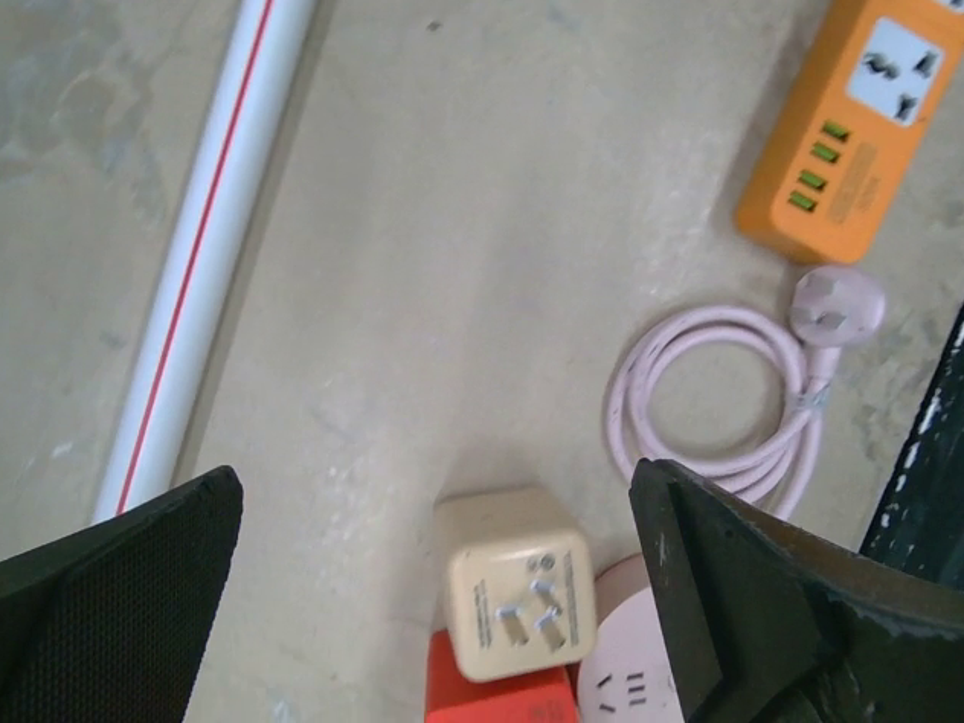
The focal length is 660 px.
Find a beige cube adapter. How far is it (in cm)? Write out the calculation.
Position in the image: (511, 540)
Opposite edges: (504, 491), (530, 672)
Size in the image = sqrt((530 - 504)^2 + (672 - 491)^2) = 183 px
True size: about 7.3 cm
Distance = focal length * true size / size in the image = 660 * 7.3 / 183 = 26.3 cm
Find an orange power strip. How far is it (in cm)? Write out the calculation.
Position in the image: (888, 48)
Opposite edges: (797, 77), (920, 138)
Size in the image = sqrt((920 - 797)^2 + (138 - 77)^2) = 137 px
True size: about 5.6 cm
Distance = focal length * true size / size in the image = 660 * 5.6 / 137 = 27.0 cm
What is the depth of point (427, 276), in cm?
28.9
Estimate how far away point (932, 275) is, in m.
0.314
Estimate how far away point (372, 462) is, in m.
0.297
